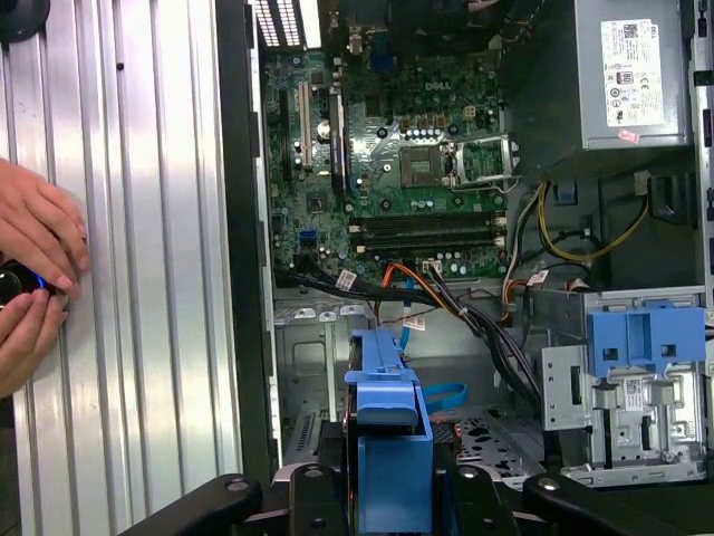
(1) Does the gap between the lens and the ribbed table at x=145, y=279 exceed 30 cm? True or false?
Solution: True
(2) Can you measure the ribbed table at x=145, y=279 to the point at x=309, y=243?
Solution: 18.5 cm
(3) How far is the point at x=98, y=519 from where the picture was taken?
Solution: 47.7 cm
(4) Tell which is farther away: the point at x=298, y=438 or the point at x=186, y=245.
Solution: The point at x=186, y=245
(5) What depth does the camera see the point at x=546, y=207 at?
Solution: 47.6 cm
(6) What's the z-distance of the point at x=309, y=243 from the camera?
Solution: 45.7 cm
